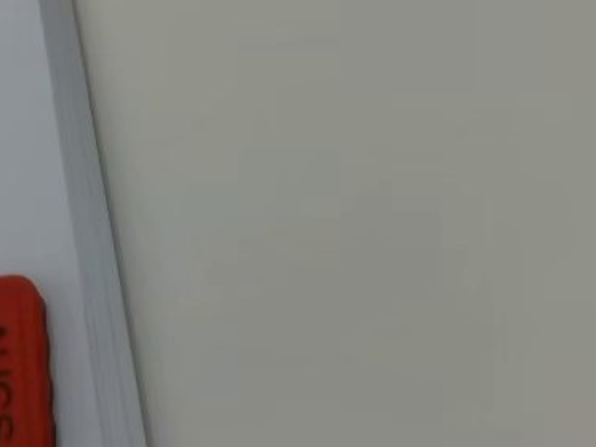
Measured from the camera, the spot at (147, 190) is 46.0 cm away.
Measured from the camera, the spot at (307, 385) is 42.2 cm away.
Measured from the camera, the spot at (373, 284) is 44.4 cm away.
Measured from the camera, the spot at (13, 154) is 46.1 cm away.
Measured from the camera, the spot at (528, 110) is 48.9 cm away.
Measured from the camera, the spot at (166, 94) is 48.4 cm away.
